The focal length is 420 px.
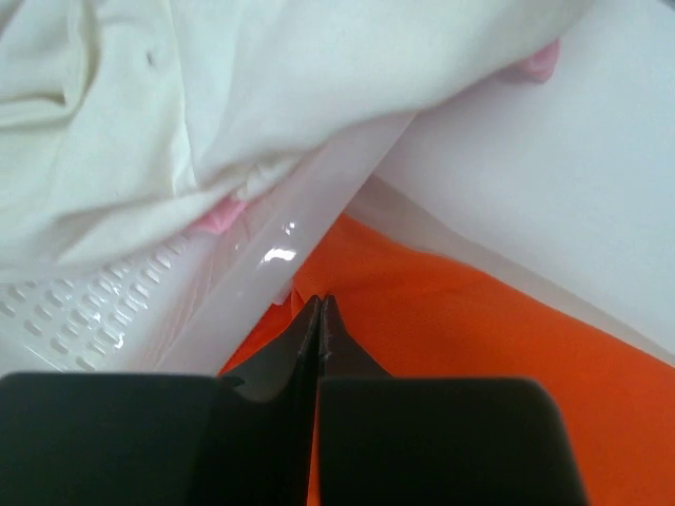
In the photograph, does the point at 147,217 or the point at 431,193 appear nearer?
the point at 147,217

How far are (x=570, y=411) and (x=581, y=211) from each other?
4.16 inches

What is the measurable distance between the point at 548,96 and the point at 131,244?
215mm

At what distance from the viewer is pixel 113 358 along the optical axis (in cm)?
21.0

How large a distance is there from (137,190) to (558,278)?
0.682ft

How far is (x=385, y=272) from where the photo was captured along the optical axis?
20.7 cm

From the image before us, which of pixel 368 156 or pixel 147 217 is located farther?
pixel 147 217

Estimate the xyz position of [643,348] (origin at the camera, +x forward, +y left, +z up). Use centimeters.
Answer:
(22.6, -16.9, -5.0)

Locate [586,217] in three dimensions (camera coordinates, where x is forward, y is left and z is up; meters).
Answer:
(0.219, -0.133, 0.021)

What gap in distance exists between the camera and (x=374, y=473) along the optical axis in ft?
0.10

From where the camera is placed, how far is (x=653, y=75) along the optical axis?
0.22 m

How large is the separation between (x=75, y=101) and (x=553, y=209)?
0.22 meters

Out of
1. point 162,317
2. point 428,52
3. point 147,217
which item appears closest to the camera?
point 428,52

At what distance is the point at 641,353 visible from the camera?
22.4cm

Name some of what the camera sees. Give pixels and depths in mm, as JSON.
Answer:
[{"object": "perforated white basket", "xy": [85, 306], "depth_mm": 206}, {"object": "orange t-shirt", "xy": [475, 349], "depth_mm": 212}]

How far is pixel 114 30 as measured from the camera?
14.3 cm

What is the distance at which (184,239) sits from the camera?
20.0 cm

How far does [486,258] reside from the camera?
0.716 feet
